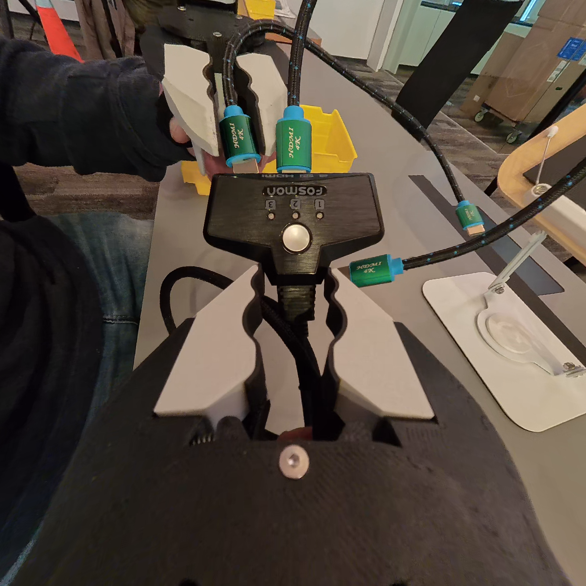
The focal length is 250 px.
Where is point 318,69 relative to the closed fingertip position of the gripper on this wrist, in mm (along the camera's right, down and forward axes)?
(117, -1030, 995)

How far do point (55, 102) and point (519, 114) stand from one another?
4.12 meters

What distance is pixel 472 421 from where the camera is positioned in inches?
2.40

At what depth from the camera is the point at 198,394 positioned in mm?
66

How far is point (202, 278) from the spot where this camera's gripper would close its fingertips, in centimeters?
6.3

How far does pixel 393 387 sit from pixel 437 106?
4.138ft

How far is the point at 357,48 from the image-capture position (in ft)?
13.56

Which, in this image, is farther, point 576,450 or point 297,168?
point 576,450

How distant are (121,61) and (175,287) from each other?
0.814ft

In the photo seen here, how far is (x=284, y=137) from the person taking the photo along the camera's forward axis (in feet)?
0.45

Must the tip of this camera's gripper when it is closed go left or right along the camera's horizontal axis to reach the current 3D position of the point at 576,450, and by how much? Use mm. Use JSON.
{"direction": "right", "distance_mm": 323}

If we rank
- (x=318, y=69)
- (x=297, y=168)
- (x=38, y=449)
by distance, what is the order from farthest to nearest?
(x=318, y=69) > (x=38, y=449) > (x=297, y=168)

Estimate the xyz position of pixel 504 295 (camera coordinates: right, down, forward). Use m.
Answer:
(0.349, 0.004, 0.406)

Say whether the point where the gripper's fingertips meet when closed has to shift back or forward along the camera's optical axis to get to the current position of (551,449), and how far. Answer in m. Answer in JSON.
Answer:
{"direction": "forward", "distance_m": 0.125}

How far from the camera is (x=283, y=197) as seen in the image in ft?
0.44

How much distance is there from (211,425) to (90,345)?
314 millimetres

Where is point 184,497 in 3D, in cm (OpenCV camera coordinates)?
(-2.0, 3.7, 4.5)

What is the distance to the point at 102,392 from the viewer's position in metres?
0.28

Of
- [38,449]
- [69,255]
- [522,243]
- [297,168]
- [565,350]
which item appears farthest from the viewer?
[522,243]

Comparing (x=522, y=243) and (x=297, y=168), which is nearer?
(x=297, y=168)

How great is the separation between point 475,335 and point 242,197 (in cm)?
38.1

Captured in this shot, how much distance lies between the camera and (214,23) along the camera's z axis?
17.5cm

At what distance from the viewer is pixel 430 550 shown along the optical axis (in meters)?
0.04

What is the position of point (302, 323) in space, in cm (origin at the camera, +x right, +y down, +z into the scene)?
(0.6, 1.7, 13.9)

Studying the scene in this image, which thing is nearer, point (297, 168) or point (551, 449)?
point (297, 168)

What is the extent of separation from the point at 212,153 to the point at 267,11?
1866 millimetres

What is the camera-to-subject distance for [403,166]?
0.65 m
